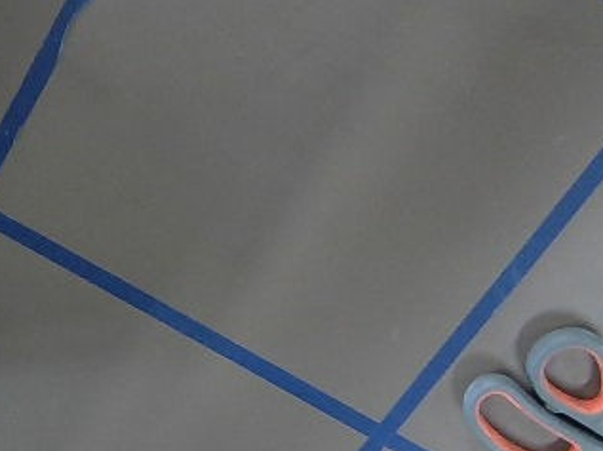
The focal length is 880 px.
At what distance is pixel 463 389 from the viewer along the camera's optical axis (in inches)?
17.94

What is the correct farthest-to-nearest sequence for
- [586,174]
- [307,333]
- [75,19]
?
[307,333], [586,174], [75,19]

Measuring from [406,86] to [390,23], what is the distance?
0.029m

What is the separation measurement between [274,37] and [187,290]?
0.133 m

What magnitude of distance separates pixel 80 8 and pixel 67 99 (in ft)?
0.141

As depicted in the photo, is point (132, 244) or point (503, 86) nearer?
point (503, 86)

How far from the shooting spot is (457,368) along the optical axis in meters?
0.451

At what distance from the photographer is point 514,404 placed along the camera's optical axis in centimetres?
44.9

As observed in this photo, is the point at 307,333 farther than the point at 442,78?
Yes

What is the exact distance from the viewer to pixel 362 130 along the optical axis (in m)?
0.404

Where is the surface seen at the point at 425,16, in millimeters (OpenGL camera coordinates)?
(54, 91, -384)

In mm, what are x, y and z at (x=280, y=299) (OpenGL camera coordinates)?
(-10, -36, -437)

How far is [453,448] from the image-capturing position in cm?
46.9

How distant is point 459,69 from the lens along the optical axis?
1.290 feet

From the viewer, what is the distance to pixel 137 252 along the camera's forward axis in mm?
429

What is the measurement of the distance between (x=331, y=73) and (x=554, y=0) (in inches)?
3.92

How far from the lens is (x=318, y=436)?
0.467 metres

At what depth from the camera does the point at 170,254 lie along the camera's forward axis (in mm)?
429

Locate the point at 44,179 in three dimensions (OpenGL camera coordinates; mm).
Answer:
(-123, 22, -415)

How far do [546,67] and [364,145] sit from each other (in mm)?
87

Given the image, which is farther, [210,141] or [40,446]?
[40,446]

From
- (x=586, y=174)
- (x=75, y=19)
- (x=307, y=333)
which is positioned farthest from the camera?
(x=307, y=333)

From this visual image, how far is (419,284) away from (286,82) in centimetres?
11.9
